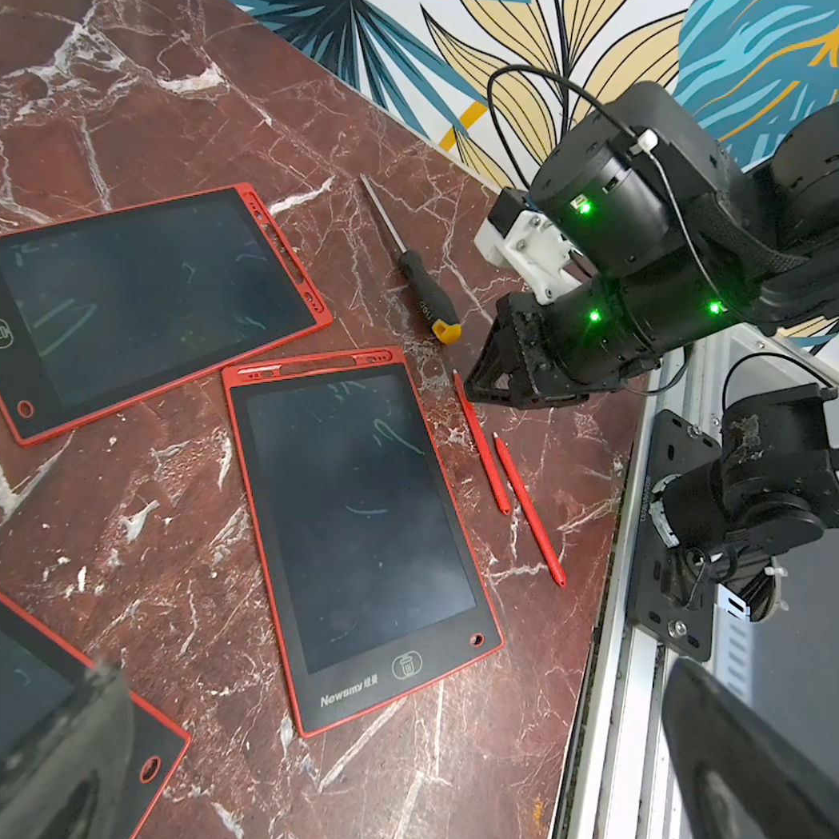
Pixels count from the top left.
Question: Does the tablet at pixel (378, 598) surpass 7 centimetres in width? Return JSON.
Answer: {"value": true}

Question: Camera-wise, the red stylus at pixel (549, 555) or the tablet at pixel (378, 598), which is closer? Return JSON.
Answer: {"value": "tablet"}

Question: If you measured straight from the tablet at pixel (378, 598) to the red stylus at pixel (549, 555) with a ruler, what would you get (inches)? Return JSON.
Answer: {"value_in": 5.5}

